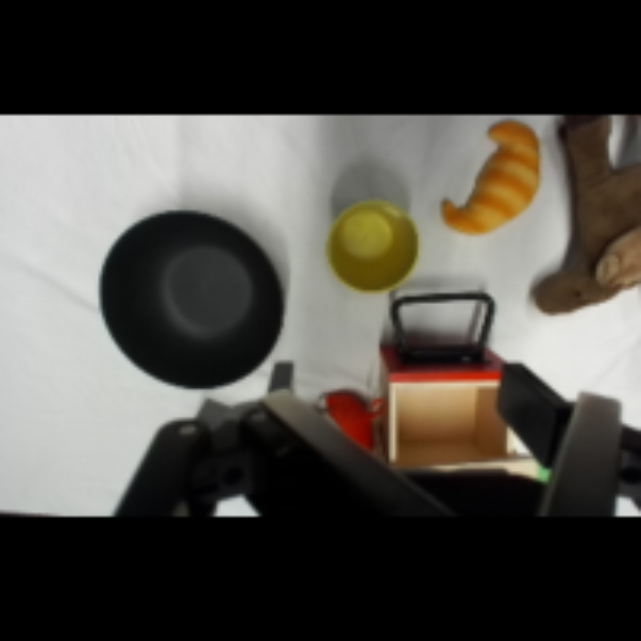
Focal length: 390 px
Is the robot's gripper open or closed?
The gripper is open.
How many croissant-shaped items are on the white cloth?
Just one
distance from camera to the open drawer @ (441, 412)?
464 mm.
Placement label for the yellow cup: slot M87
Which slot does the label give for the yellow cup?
The label gives slot M87 for the yellow cup.
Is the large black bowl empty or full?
It is empty
